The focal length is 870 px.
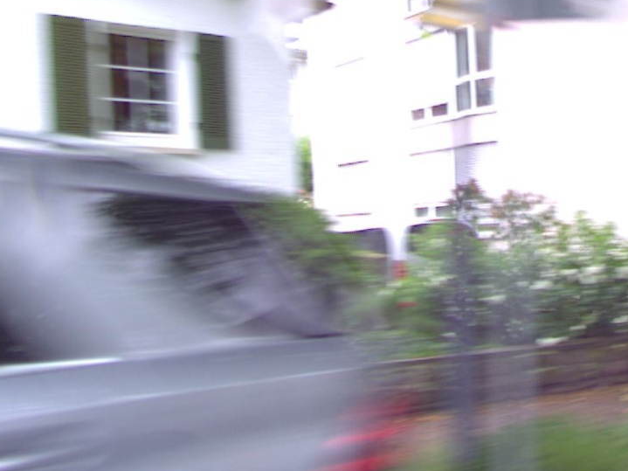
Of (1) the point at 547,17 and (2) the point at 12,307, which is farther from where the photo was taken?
(1) the point at 547,17

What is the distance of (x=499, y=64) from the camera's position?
18.5 meters

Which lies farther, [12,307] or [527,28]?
[527,28]

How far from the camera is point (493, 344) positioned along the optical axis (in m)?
8.48

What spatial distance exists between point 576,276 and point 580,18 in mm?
6192

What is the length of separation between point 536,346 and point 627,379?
1.38m

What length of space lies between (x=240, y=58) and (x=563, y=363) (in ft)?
17.1

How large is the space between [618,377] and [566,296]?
1012mm

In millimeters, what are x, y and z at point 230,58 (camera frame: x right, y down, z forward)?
(-928, -2000, 10611)

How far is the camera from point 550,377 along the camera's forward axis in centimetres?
817

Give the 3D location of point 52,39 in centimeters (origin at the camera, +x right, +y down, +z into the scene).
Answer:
(-260, -193, 957)

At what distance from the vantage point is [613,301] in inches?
370

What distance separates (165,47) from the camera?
10.7 metres

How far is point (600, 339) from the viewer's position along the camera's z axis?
8.59 m

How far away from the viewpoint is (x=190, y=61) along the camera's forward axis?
34.1 feet

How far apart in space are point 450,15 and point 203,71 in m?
7.62

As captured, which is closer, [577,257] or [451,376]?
[451,376]

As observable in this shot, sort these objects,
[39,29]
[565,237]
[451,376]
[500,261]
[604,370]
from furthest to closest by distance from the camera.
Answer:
[565,237]
[500,261]
[39,29]
[604,370]
[451,376]

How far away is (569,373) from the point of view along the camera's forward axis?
8.32 m

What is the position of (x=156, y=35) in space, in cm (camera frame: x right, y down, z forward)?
(-171, -219, 1037)

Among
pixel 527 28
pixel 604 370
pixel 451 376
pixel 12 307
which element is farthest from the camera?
pixel 604 370

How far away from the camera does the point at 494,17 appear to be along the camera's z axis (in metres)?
2.93

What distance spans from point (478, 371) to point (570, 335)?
139 cm
